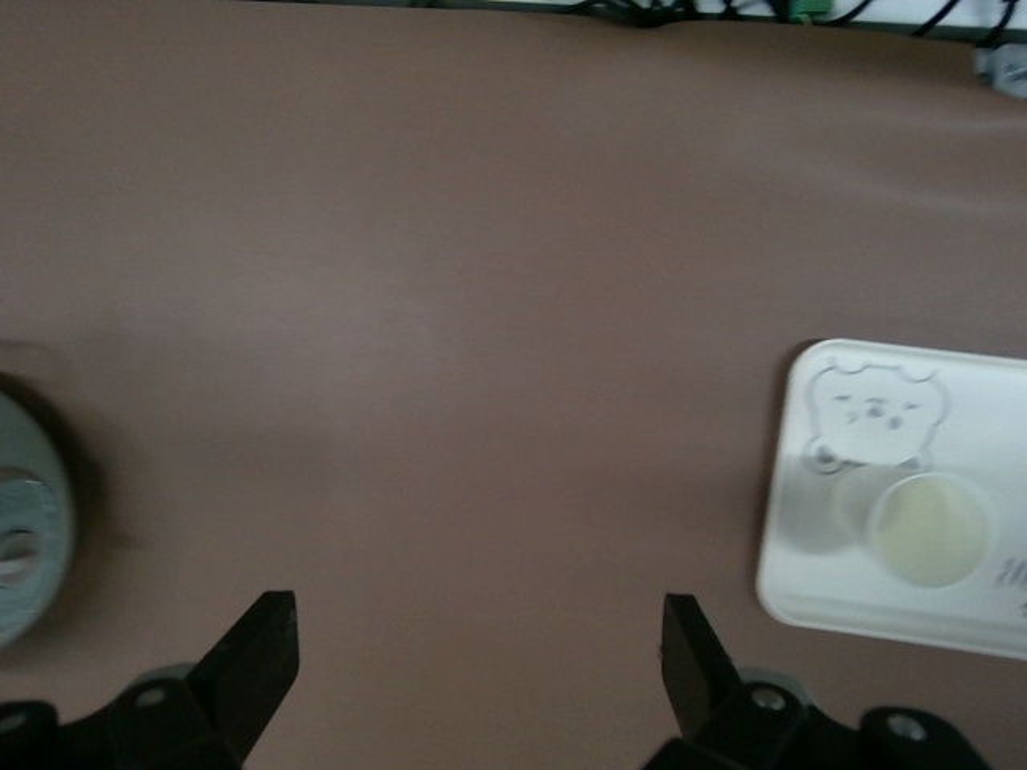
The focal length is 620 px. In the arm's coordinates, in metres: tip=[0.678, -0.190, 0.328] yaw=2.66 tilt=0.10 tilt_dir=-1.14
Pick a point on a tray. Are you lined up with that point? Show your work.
Tray: pixel (798, 482)
Going straight down, the gripper lands at: (539, 457)
Error right in the image ≈ 0.200 m
Error up in the image ≈ -0.021 m
Image right, in the arm's axes = (cos(yaw), sin(yaw)) = (cos(2.66), sin(2.66)) = (-0.886, 0.463)
Image up, in the arm's axes = (-sin(yaw), cos(yaw)) = (-0.463, -0.886)
Move = error right * image right + error up * image up = 0.200 * (-0.886, 0.463) + (-0.021) * (-0.463, -0.886) = (-0.167, 0.111) m
New position = tip + move = (0.678, -0.190) + (-0.167, 0.111) = (0.511, -0.079) m
Distance to move = sqrt((-0.167)^2 + 0.111^2) = 0.201 m
Lined up (within 0.02 m)? 0.201 >= 0.02, so no
